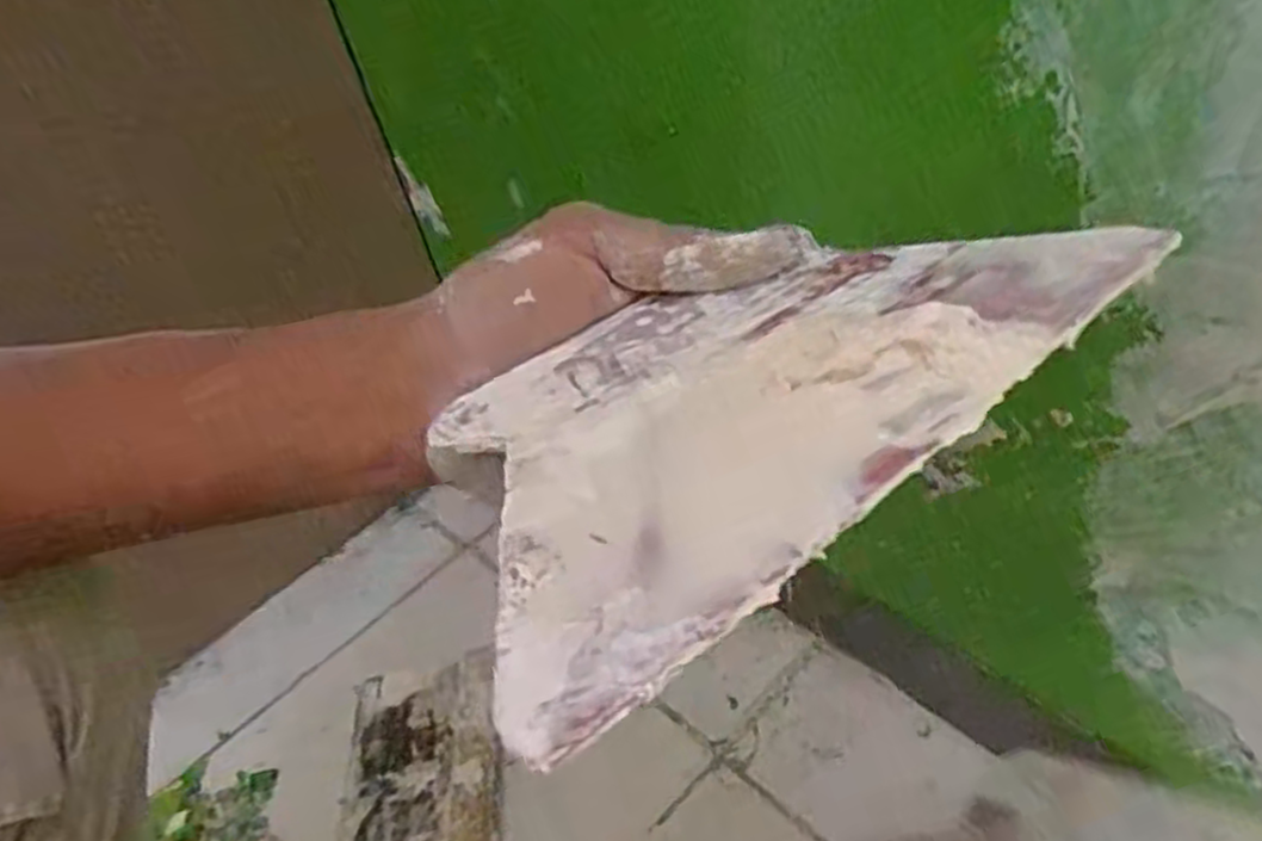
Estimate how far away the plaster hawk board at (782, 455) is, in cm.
24.2
